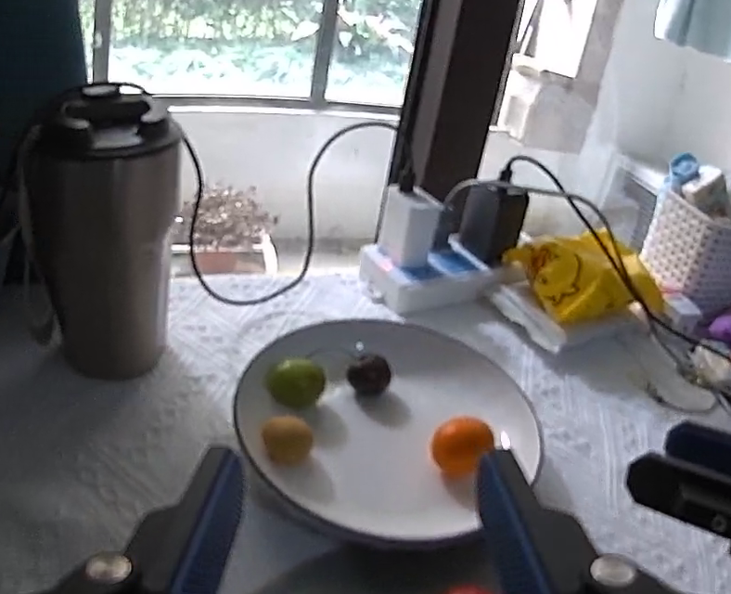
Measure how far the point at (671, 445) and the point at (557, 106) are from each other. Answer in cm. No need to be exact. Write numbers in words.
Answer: two hundred nineteen centimetres
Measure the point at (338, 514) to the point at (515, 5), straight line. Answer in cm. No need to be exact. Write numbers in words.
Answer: forty-seven centimetres
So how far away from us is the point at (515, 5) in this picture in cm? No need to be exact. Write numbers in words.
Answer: forty-eight centimetres
